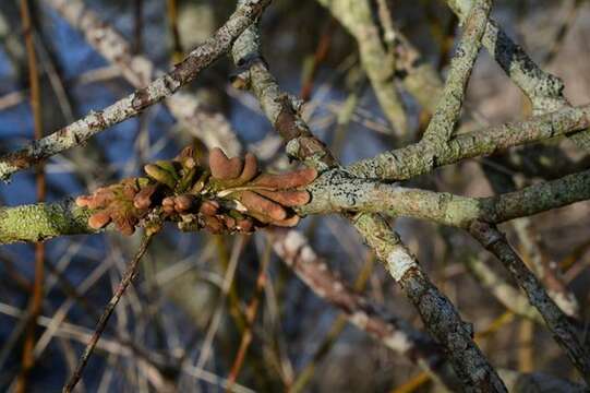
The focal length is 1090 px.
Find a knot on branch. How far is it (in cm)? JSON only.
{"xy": [203, 194], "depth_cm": 41.0}
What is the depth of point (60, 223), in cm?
40.8
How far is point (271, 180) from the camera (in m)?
0.408
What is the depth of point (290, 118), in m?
0.461
